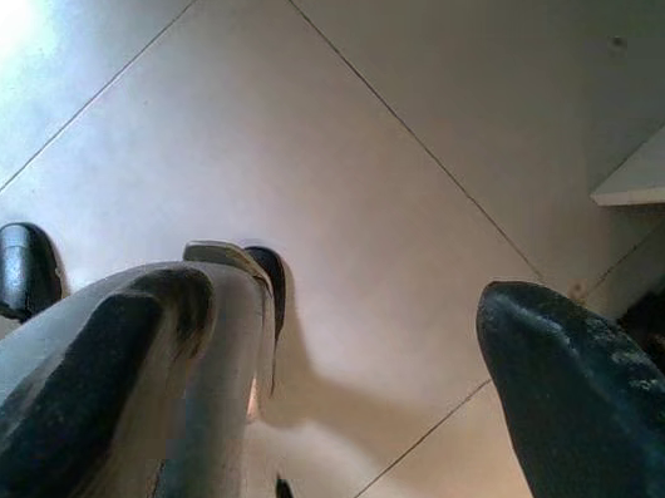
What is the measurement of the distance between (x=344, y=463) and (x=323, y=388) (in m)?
0.102

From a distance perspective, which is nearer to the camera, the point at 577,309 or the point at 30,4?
the point at 577,309

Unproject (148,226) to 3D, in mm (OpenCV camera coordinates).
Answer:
(-218, -27, 592)

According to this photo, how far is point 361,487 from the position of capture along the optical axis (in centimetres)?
63.8

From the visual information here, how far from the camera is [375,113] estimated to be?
0.600 meters

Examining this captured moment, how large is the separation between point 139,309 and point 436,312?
57.6cm

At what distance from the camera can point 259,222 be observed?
600 millimetres

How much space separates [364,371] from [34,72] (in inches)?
20.98

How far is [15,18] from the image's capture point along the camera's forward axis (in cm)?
58.3

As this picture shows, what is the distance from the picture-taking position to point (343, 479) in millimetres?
637

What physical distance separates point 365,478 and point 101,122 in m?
0.541

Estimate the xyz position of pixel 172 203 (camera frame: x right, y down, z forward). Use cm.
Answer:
(-18.9, -5.3, 59.3)

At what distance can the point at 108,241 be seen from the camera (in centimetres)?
59.1

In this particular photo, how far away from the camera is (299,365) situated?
0.619 metres

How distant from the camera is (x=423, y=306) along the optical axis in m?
0.622

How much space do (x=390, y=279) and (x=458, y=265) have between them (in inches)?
3.27

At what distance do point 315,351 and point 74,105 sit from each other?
16.17 inches

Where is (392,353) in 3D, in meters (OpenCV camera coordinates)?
(0.072, 0.127, 0.624)

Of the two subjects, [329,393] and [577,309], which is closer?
[577,309]

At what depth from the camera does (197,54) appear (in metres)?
0.584
